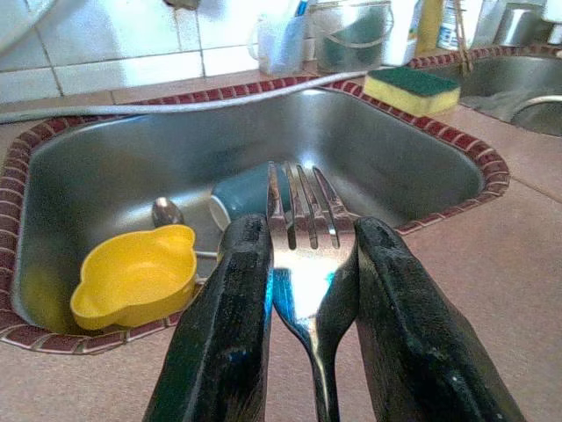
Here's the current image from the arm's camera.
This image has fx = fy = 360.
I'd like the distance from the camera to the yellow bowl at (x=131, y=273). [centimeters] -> 34.6 centimeters
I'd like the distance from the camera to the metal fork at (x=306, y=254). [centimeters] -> 9.5 centimeters
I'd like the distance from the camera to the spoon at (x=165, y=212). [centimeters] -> 47.3 centimeters
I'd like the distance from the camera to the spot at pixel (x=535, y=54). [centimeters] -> 69.5 centimeters
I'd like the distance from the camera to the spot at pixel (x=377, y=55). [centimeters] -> 50.4 centimeters
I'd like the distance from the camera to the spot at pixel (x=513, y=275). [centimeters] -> 20.6 centimeters
